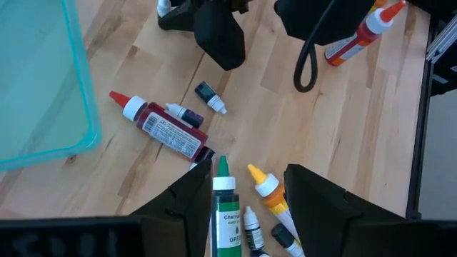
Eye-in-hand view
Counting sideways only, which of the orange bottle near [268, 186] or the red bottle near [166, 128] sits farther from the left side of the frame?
The orange bottle.
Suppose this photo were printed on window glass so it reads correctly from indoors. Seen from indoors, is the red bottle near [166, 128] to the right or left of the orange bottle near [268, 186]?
Left.
